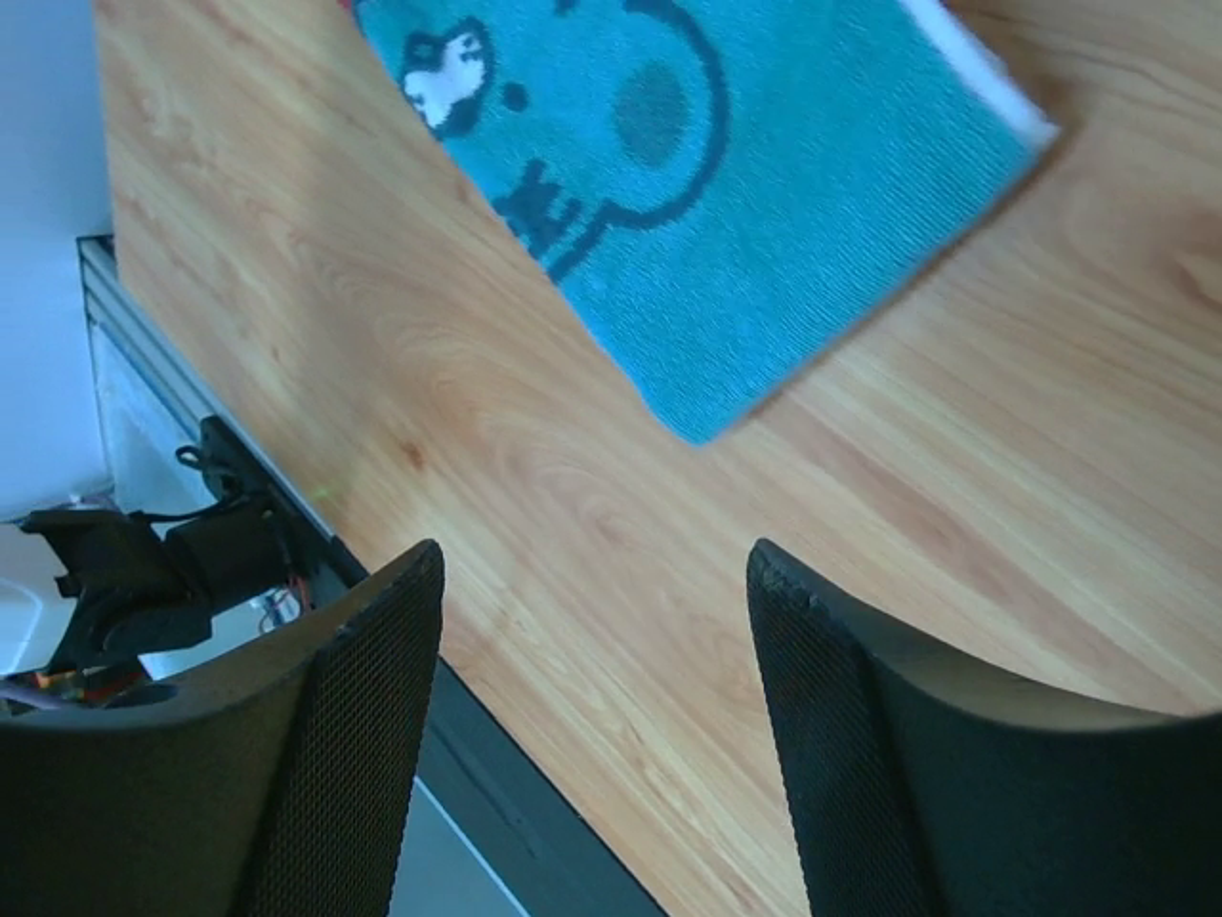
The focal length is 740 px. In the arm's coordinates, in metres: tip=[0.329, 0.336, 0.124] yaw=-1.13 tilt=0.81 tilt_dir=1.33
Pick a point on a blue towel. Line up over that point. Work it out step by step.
Blue towel: pixel (728, 172)
Where the gripper would land: (820, 418)
Error right in the image ≈ -0.029 m
Error up in the image ≈ 0.069 m
Image right, in the arm's axes = (cos(yaw), sin(yaw)) = (cos(-1.13), sin(-1.13)) = (0.427, -0.904)
Image up, in the arm's axes = (-sin(yaw), cos(yaw)) = (0.904, 0.427)
Move = error right × image right + error up × image up = -0.029 × (0.427, -0.904) + 0.069 × (0.904, 0.427) = (0.050, 0.056) m
New position = tip + move = (0.329, 0.336) + (0.050, 0.056) = (0.379, 0.392) m
Distance to move = √(0.050² + 0.056²) = 0.075 m
Already lined up (within 0.02 m)? 0.075 ≥ 0.02, so no
